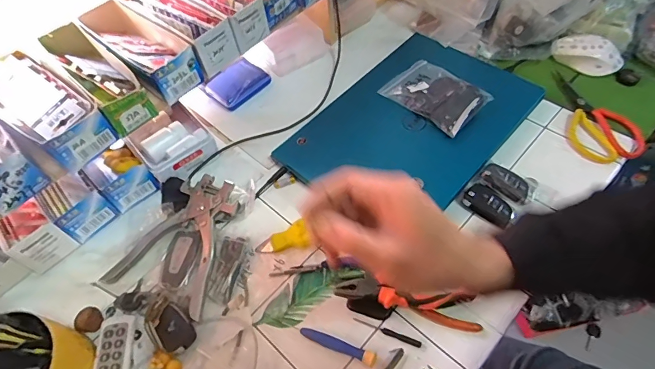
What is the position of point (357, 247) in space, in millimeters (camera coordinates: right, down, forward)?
(21, 43, 277)

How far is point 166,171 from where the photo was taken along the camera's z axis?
22.20 inches

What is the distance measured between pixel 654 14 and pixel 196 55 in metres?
0.670

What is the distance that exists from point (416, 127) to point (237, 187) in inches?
10.71

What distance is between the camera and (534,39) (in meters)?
0.654

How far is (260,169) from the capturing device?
595mm

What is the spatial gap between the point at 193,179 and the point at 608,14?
67.9 cm

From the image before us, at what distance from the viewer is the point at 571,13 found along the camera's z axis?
0.626 metres

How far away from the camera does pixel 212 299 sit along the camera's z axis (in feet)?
1.611

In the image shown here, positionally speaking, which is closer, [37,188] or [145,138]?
[37,188]

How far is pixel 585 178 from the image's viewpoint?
53.6cm

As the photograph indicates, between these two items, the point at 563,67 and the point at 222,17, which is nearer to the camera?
the point at 222,17

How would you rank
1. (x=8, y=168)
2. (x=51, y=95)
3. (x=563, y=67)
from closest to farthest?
(x=8, y=168) → (x=51, y=95) → (x=563, y=67)

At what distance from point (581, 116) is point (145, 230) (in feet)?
2.052

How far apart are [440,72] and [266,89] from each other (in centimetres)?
28.3

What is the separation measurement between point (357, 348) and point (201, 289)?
0.198 meters

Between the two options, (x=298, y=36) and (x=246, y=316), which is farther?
(x=298, y=36)

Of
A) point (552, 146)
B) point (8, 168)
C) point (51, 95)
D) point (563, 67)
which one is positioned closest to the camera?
point (8, 168)

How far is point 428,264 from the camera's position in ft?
0.905

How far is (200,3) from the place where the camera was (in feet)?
1.815

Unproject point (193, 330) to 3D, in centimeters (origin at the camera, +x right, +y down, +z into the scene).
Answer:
(-15.2, 16.5, 46.0)

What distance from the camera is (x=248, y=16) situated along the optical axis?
1.773ft

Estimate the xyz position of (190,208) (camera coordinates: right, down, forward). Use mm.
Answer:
(-181, 31, 534)
